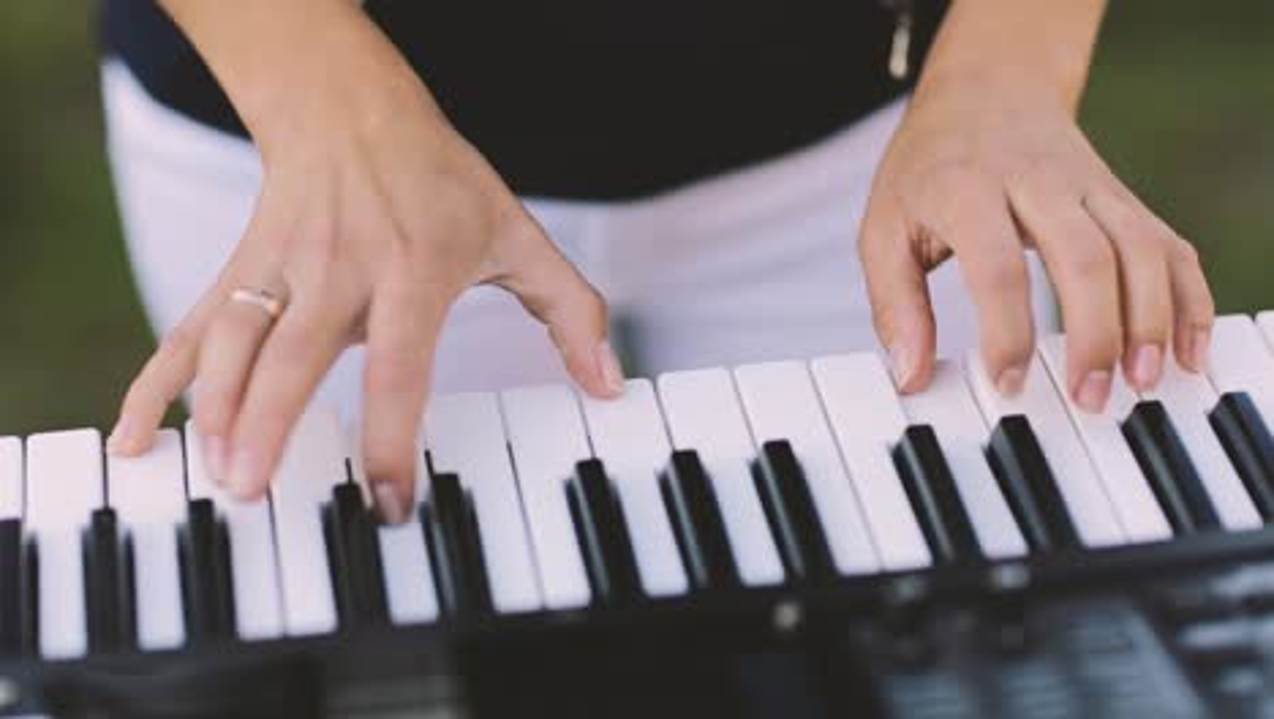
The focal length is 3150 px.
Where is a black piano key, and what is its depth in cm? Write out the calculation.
Position in the image: (455, 548)
Endpoints: (442, 472), (469, 614)
Apparent span = √((469 − 442)² + (614 − 472)²) = 145 px
Real span ≈ 4.6 cm
Depth = focal length × real span / apparent span = 3150 × 4.6 / 145 = 99.9 cm
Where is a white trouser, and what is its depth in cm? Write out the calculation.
Position in the image: (627, 251)
Endpoints: (121, 211), (1043, 292)
Apparent span = √((1043 − 121)² + (292 − 211)²) = 926 px
Real span ≈ 38.5 cm
Depth = focal length × real span / apparent span = 3150 × 38.5 / 926 = 131.0 cm
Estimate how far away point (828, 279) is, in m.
1.33
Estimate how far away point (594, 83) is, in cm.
125.6
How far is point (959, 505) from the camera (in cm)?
102.6
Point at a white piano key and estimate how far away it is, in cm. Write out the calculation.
Position in the image: (61, 532)
Endpoints: (61, 657), (66, 431)
Apparent span = √((66 − 61)² + (657 − 431)²) = 226 px
Real span ≈ 7.4 cm
Depth = focal length × real span / apparent span = 3150 × 7.4 / 226 = 103.1 cm
